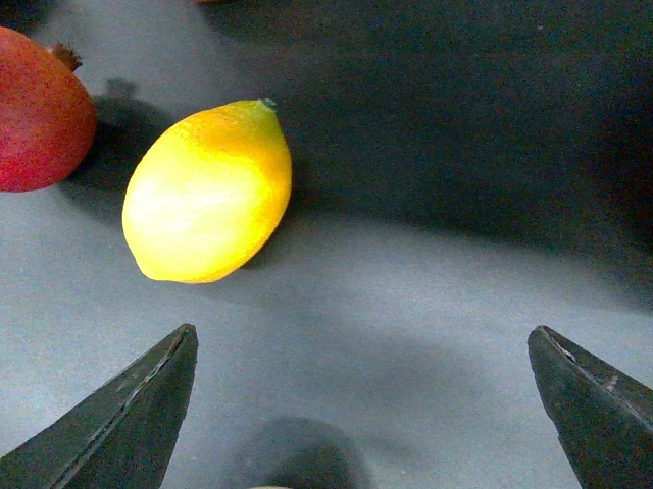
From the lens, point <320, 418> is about 19 centimeters away.
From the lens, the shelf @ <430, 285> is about 19 centimeters away.
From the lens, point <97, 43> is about 24 centimeters away.
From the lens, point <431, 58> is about 20 centimeters away.
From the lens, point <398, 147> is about 20 centimeters away.
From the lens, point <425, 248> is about 19 centimeters away.
